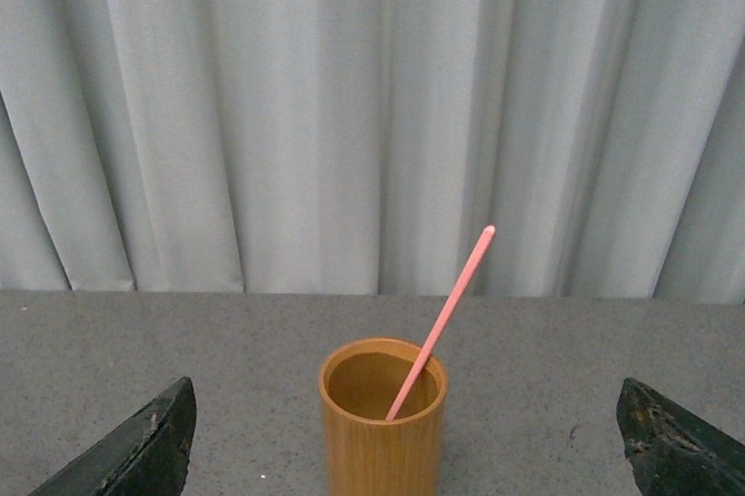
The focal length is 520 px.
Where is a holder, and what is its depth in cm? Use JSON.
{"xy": [384, 441], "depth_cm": 30.6}
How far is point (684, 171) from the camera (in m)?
0.58
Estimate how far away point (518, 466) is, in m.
0.42
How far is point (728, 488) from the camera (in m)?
0.07
